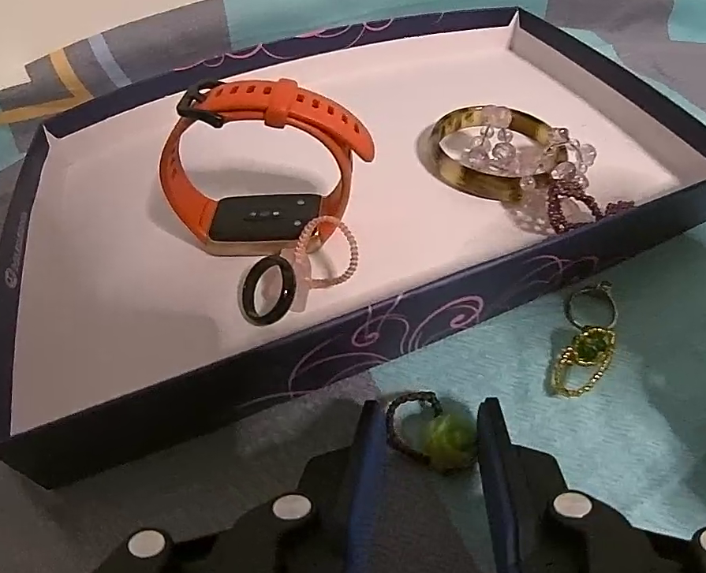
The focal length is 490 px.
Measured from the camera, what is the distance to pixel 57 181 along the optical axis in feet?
0.712

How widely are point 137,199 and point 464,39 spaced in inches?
8.38

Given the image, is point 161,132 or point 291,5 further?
point 291,5

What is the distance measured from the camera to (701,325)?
14.1 cm

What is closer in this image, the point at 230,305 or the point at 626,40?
the point at 230,305

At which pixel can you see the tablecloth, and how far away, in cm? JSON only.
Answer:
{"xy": [663, 469], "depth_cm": 11.2}

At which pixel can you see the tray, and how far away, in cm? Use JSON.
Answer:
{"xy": [347, 362], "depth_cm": 13.4}

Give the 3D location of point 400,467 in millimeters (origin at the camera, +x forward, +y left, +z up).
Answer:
(124, -12, -49)

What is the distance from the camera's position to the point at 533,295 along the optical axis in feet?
0.494

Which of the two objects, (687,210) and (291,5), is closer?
(687,210)

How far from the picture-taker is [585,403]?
0.130m

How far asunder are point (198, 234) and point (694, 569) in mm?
174

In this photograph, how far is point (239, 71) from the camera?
24.0 centimetres

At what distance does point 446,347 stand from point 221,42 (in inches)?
10.06

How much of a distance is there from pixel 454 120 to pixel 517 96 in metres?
0.061

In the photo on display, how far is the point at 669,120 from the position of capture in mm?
192

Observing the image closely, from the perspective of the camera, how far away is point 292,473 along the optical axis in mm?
125

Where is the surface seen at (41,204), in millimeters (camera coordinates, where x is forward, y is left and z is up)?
(193, 149, 38)

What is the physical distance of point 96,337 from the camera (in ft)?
0.508
